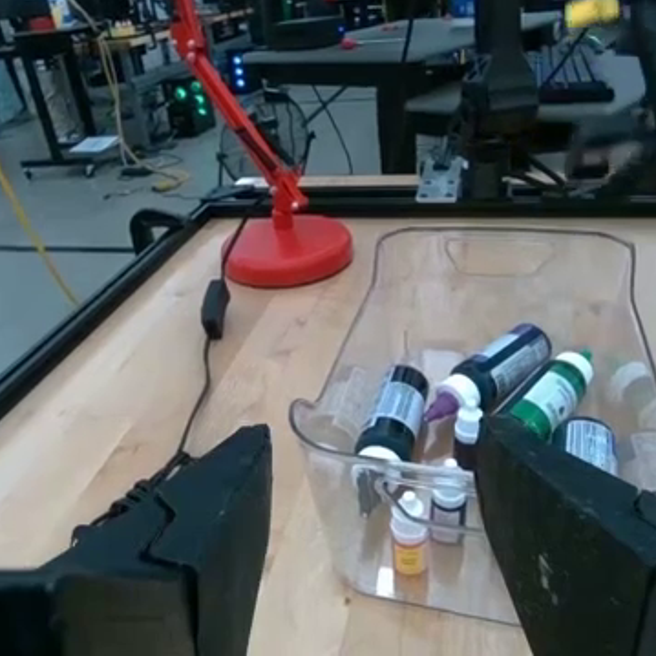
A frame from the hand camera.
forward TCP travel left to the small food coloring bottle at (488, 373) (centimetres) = 26.1
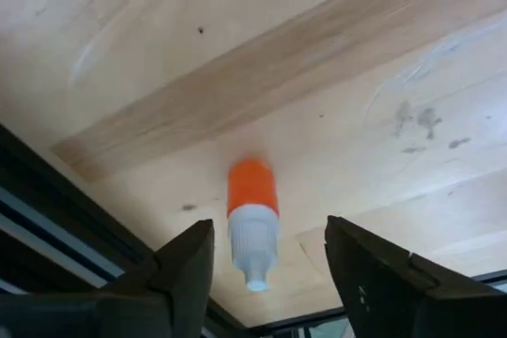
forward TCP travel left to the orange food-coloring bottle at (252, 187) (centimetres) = 0.6
